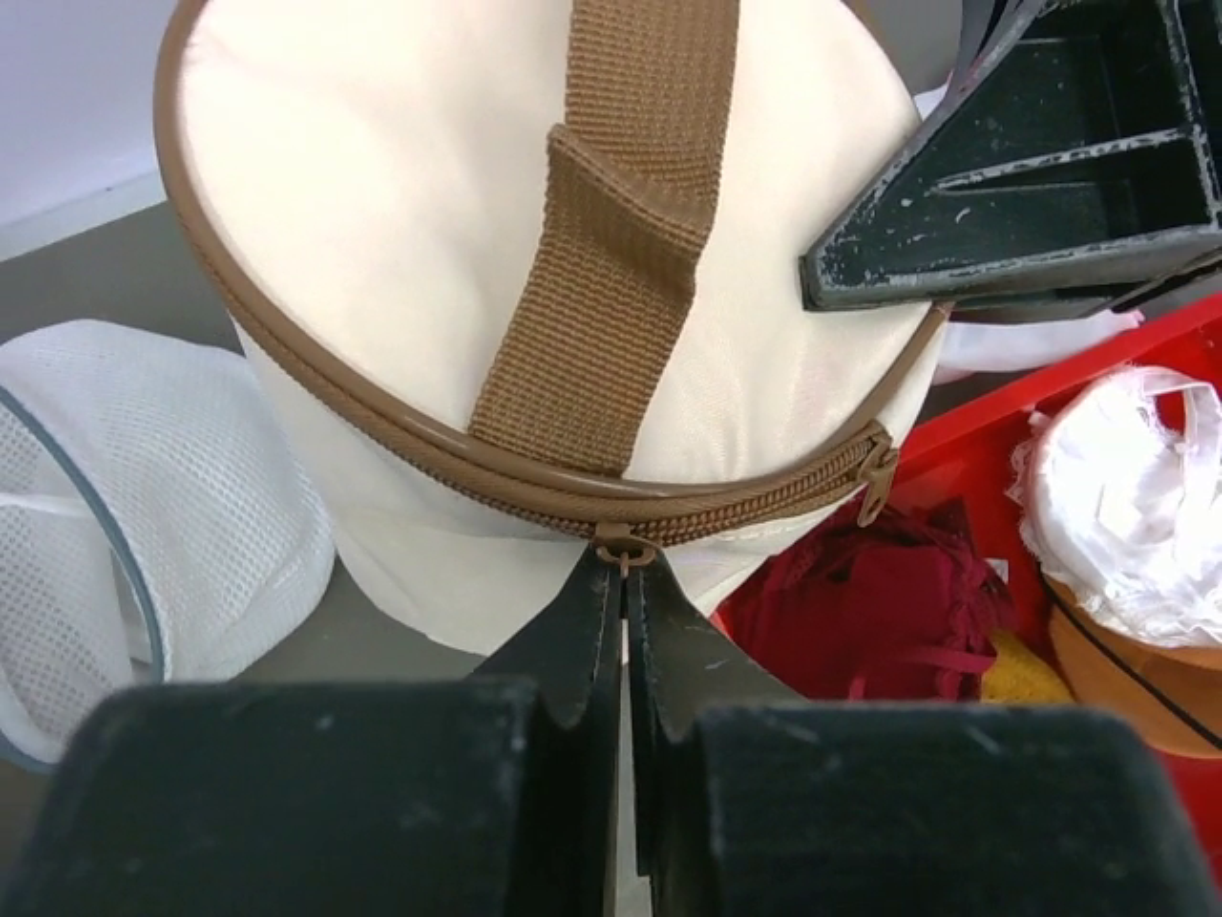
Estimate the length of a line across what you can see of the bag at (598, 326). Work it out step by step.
True size ≈ 13.7 cm
Opposite edges: (239, 326), (940, 326)
Size in the image = 940 − 239 = 701 px
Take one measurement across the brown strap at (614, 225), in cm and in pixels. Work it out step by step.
True size ≈ 2.6 cm
Opposite edges: (545, 208), (702, 247)
Size in the image = √((702 − 545)² + (247 − 208)²) = 162 px
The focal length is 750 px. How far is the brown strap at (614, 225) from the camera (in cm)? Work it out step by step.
Distance from the camera = focal length × true size / size in the image = 750 × 2.6 / 162 = 12.0 cm
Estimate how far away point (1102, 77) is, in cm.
16.5
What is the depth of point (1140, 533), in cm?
38.8
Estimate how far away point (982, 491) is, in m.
0.430
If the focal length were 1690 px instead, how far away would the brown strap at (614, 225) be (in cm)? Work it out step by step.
Distance from the camera = focal length × true size / size in the image = 1690 × 2.6 / 162 = 27.1 cm
